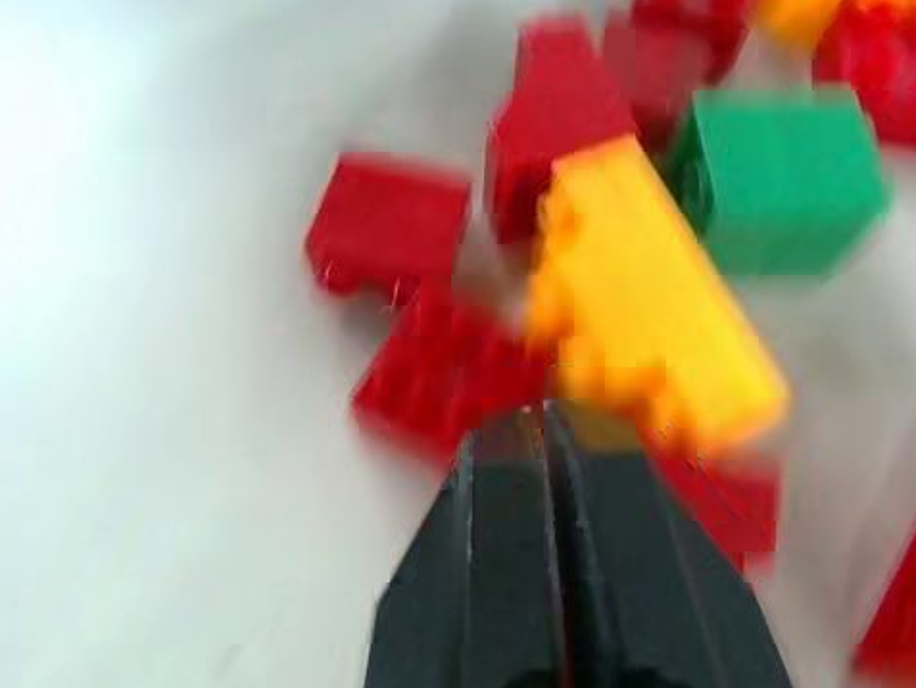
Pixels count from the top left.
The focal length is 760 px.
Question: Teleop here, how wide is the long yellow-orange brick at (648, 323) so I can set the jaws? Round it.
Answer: For the long yellow-orange brick at (648, 323), the width is 3 cm.

